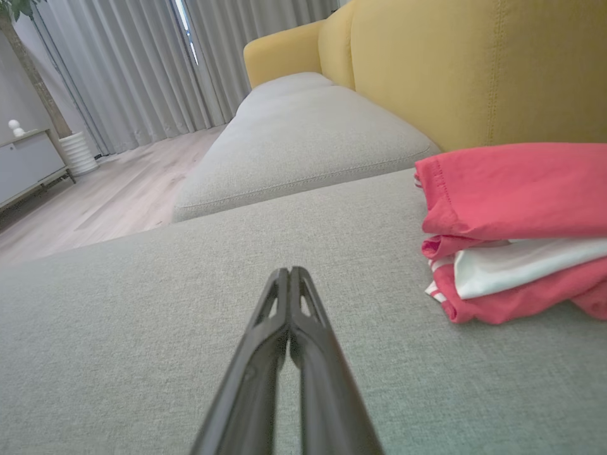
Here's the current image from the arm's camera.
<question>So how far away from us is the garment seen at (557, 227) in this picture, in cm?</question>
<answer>Around 17 cm.</answer>
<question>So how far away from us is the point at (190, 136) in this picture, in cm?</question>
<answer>Around 335 cm.</answer>
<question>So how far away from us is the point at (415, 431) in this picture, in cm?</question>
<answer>Around 14 cm.</answer>
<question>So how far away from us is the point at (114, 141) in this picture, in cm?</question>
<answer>Around 359 cm.</answer>
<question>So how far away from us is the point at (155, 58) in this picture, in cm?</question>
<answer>Around 327 cm.</answer>
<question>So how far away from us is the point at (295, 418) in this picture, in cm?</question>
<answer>Around 15 cm.</answer>
